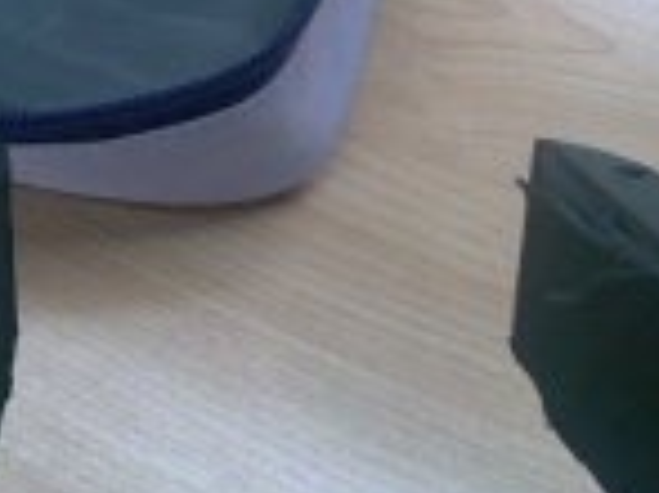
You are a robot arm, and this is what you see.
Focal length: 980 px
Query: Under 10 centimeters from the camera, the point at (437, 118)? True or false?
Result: False.
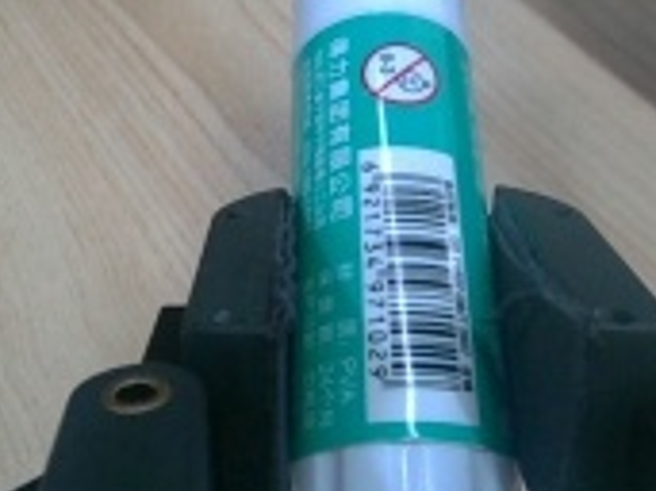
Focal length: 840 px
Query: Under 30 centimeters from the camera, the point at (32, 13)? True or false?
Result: True.
